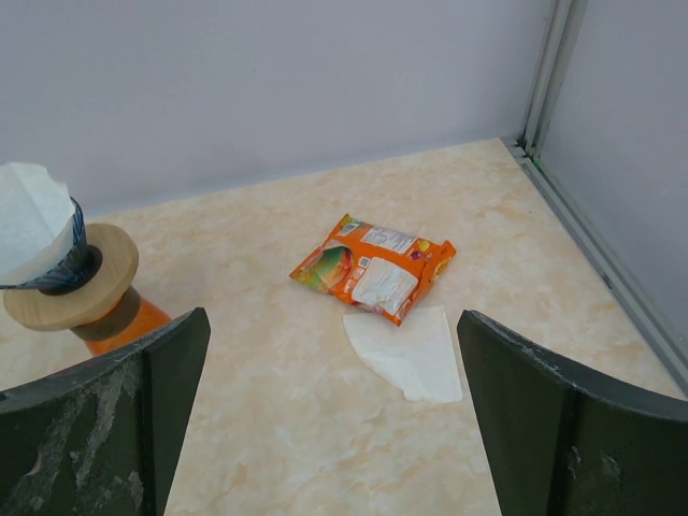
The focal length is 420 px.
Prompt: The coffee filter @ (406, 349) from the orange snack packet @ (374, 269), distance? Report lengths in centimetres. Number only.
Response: 9.9

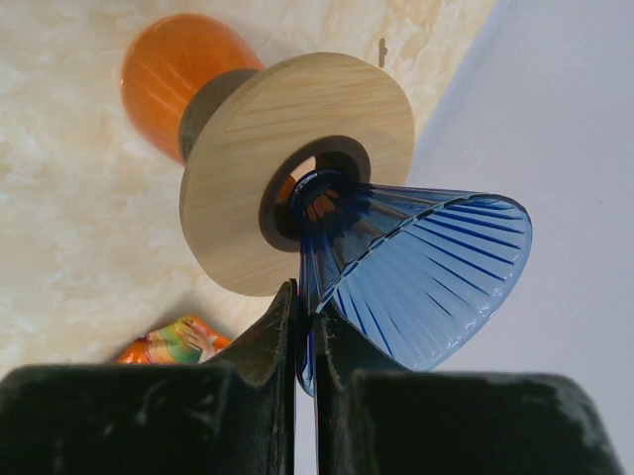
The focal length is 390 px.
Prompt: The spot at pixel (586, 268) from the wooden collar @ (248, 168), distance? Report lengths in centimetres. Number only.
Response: 32.5

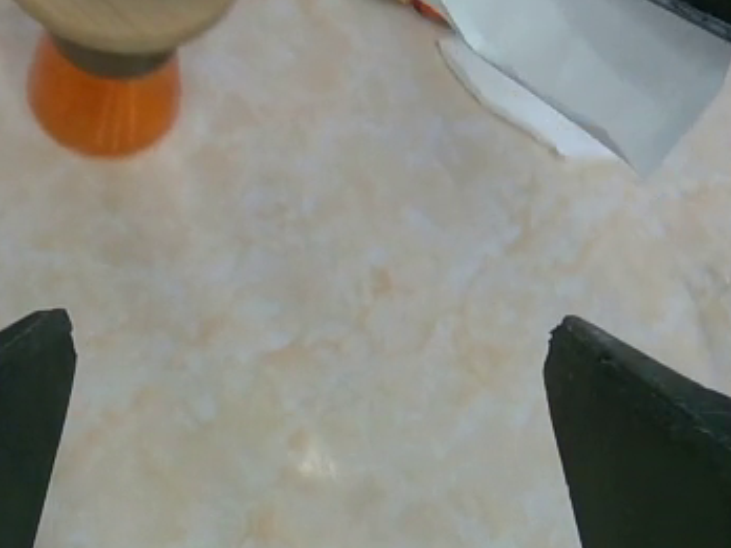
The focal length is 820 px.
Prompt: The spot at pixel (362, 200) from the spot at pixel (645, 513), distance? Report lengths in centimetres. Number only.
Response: 42.4

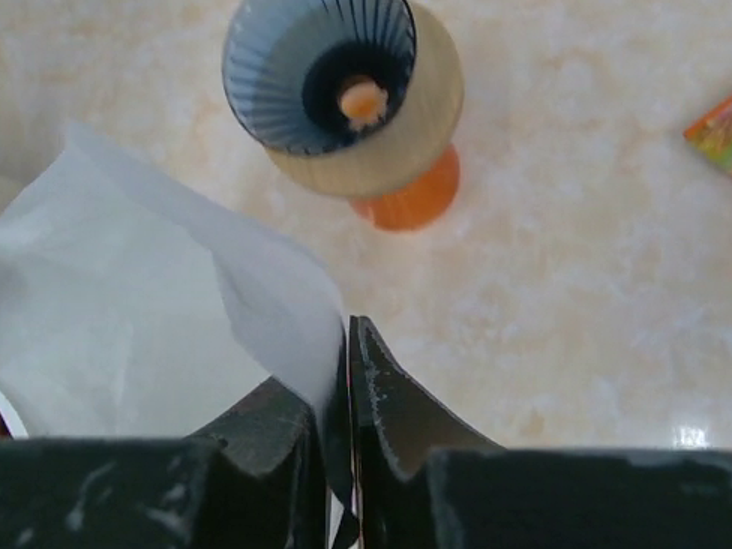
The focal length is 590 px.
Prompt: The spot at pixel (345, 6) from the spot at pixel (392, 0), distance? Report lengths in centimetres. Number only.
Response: 3.6

